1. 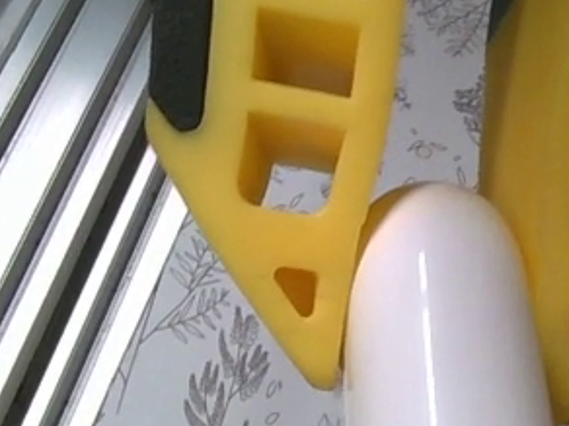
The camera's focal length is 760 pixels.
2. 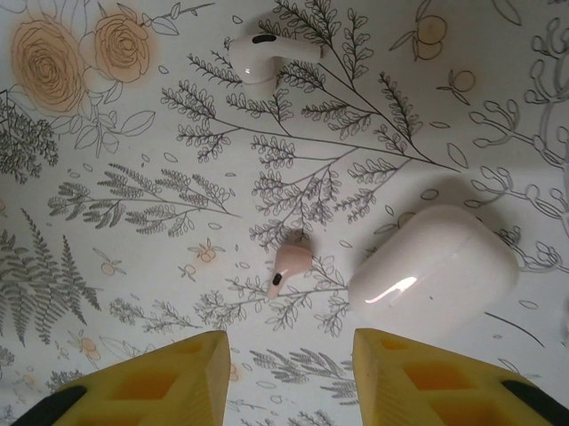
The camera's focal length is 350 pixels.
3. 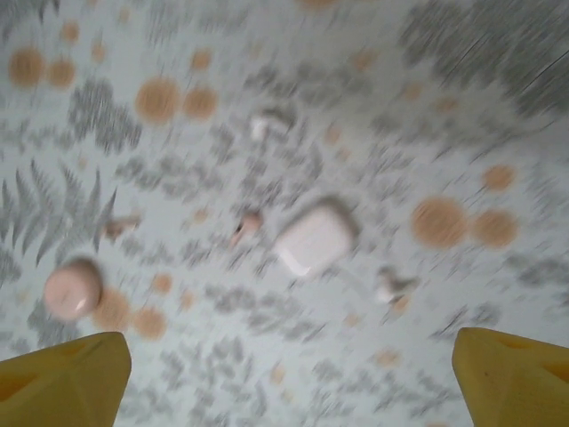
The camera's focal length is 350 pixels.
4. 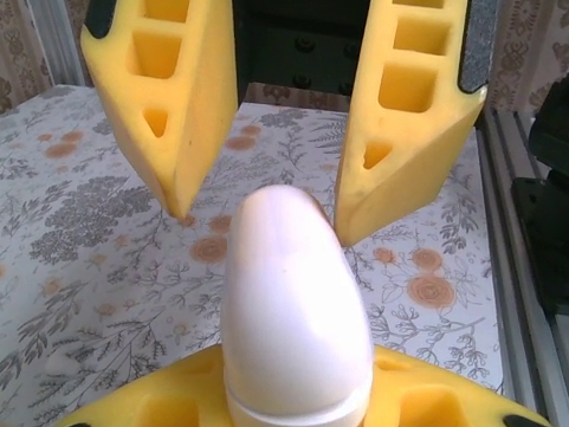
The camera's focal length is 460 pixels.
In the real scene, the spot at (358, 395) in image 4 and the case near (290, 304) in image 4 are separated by 1.6 cm, point to point.
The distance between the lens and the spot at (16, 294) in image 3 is 33.2 cm.
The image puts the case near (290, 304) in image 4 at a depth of 5.9 cm.
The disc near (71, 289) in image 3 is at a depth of 30.6 cm.
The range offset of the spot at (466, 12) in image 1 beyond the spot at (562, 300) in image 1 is 25.3 cm.
